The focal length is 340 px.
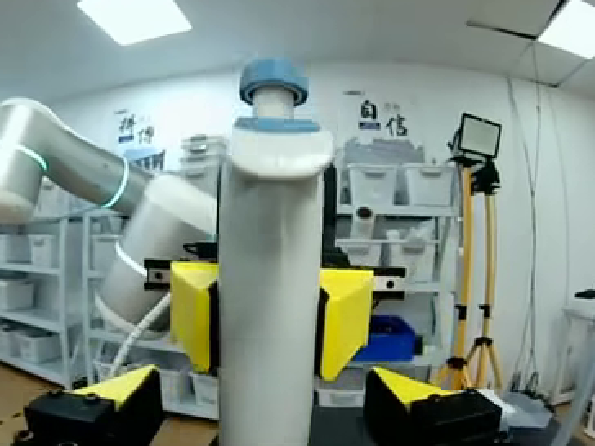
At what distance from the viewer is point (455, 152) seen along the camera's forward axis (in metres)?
1.66

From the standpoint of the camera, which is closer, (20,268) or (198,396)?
(198,396)

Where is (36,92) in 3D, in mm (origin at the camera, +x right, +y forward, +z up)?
(-2534, 2531, 1380)

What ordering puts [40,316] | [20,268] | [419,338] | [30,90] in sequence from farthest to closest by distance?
[30,90] > [40,316] > [20,268] > [419,338]

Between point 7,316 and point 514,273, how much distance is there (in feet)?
13.42

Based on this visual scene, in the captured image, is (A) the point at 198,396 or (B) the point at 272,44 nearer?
(A) the point at 198,396

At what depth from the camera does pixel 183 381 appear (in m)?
1.92

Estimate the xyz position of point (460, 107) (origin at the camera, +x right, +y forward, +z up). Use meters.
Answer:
(1.290, 2.404, 0.924)

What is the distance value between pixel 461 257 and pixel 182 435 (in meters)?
1.89

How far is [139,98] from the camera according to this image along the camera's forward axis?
2675 mm

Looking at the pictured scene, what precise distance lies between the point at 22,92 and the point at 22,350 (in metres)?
2.49

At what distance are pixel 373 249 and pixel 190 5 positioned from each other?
186.4 centimetres

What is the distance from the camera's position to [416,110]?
2.43 meters

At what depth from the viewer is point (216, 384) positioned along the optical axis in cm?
184.1

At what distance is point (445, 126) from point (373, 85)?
62.8 centimetres

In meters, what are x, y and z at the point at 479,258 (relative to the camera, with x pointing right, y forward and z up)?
(1.313, 2.223, -0.233)

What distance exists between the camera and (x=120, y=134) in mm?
2653

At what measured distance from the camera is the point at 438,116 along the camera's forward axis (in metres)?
2.41

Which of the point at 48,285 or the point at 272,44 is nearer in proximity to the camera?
the point at 272,44

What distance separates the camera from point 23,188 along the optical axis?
373mm

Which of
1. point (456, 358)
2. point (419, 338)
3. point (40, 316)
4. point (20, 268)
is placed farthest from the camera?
point (40, 316)

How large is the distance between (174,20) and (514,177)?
8.830 feet

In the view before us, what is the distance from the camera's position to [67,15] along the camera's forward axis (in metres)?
1.63
